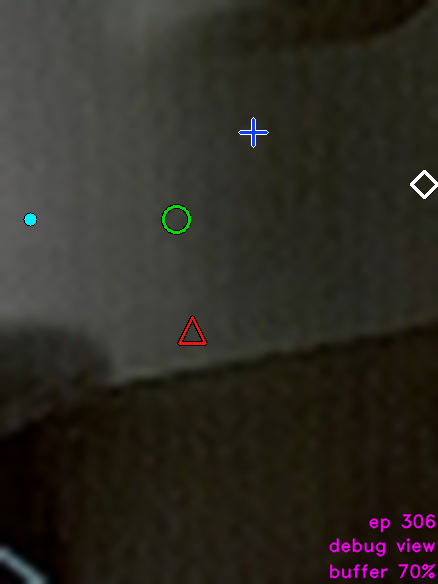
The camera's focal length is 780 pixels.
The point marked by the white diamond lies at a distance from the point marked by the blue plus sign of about 7.8 centimetres.
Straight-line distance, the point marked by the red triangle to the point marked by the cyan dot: 8.0 centimetres.
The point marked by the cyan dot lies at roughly 32.7 centimetres from the camera.
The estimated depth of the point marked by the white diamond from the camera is 34.2 centimetres.
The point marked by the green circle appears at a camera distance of 33.4 centimetres.
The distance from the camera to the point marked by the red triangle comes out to 34.0 centimetres.
